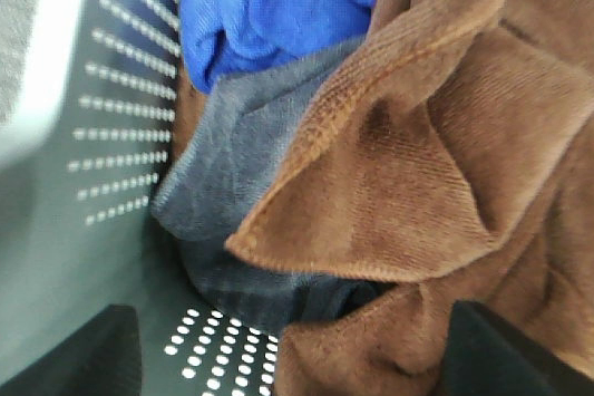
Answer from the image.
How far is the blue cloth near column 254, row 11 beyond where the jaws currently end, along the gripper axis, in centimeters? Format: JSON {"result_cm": 11.7}
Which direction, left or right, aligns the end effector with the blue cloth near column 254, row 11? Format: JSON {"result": "left"}
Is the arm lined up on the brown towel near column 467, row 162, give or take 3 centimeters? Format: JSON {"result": false}
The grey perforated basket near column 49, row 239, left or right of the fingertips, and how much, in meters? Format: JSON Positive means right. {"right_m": -0.070}
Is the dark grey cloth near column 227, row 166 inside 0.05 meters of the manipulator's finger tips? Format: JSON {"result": false}
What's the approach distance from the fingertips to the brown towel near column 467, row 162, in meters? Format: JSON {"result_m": 0.059}
